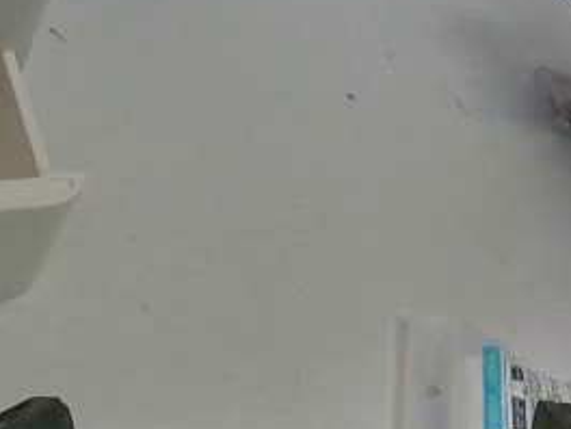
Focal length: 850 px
<question>Range to pixel (18, 297) (centimetres)? Leave out the unit.</question>
<answer>40.0</answer>
<question>Which is closer: pixel (48, 226), pixel (256, 393)?</question>
<answer>pixel (48, 226)</answer>
<question>Give the 3D distance separating pixel (256, 267) and pixel (256, 393). (in centimetres) Leave out the unit.</question>
<answer>7.9</answer>
<question>What's the distance to pixel (314, 258) from the camera position (centimetres)? Leave out the unit.</question>
<answer>50.5</answer>
<question>Guess how far pixel (256, 267) is from the lens. (in centimetres) Leave out the unit.</question>
<answer>48.0</answer>
